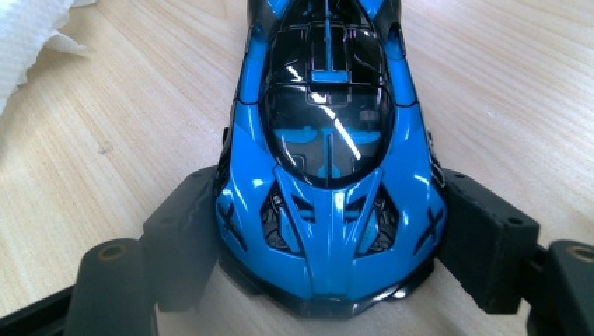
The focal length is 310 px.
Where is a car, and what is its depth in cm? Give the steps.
Location: (331, 212)
Opposite edges: (220, 158), (434, 158)
Size in the image = 434 − 220 = 214 px
True size ≈ 5.6 cm
Distance from the camera = focal length × true size ÷ size in the image = 310 × 5.6 ÷ 214 = 8.1 cm
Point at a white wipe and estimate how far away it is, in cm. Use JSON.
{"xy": [31, 17], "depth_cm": 13.8}
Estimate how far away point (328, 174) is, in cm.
8.6
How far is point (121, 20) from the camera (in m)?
0.166
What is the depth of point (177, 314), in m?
0.092
